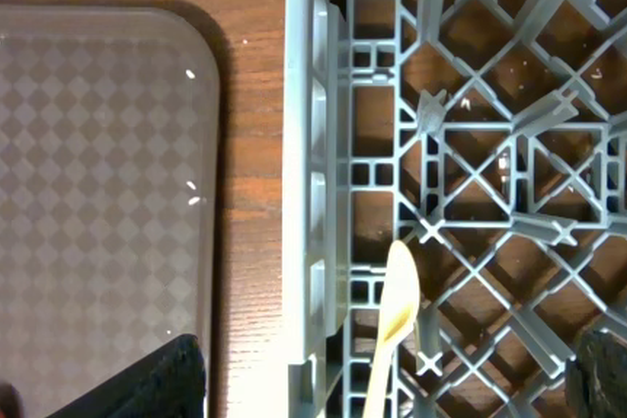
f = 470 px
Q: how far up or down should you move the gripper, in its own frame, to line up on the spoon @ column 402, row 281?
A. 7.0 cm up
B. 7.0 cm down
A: B. 7.0 cm down
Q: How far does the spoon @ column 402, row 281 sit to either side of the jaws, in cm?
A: 1.1 cm right
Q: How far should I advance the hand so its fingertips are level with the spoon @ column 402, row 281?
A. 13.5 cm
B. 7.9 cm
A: A. 13.5 cm
